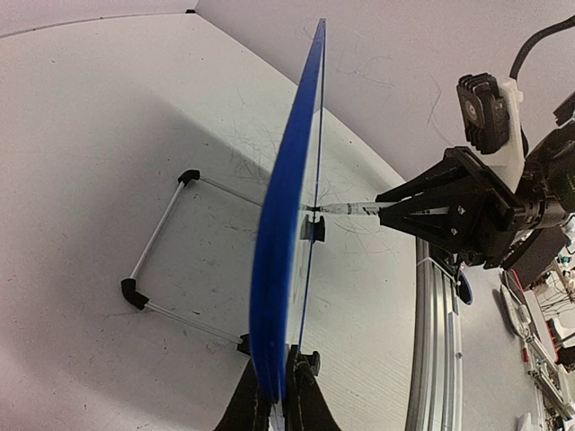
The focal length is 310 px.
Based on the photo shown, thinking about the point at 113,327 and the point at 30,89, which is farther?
the point at 30,89

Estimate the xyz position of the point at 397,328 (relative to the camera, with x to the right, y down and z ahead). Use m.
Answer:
(0.151, 0.151, 0.352)

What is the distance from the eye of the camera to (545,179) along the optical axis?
0.677 feet

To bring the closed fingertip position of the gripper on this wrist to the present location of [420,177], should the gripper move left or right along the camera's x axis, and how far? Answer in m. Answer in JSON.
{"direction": "right", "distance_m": 0.114}

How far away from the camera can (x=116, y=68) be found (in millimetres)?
351

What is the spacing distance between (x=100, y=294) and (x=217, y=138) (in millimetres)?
249

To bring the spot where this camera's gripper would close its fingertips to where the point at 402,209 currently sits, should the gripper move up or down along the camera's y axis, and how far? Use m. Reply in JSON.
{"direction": "up", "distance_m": 0.052}

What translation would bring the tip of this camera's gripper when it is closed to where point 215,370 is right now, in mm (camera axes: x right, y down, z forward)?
(-49, 69, 112)

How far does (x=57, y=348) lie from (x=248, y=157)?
1.013 feet

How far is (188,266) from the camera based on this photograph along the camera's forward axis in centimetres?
24.9

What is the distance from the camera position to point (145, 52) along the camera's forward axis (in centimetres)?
41.6

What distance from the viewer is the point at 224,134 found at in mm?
393

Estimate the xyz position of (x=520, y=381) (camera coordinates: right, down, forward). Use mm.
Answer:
(544, 387, 465)

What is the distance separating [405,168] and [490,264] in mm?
548

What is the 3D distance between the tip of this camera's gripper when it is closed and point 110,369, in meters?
0.144

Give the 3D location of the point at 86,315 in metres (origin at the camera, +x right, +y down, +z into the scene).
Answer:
(-0.135, 0.074, 0.176)

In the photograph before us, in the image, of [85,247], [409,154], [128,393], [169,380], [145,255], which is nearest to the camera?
[128,393]

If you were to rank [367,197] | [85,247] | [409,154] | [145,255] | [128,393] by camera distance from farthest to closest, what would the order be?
[409,154] → [367,197] → [145,255] → [85,247] → [128,393]

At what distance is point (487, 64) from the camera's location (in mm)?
515

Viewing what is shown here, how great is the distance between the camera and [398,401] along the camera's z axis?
0.905ft

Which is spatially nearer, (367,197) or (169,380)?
(169,380)

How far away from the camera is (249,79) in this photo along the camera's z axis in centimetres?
54.8

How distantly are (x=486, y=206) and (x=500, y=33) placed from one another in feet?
1.868

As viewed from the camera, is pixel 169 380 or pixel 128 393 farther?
pixel 169 380

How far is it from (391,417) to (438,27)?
2.321ft

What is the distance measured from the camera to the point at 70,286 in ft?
0.589

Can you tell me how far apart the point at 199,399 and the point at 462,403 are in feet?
1.175
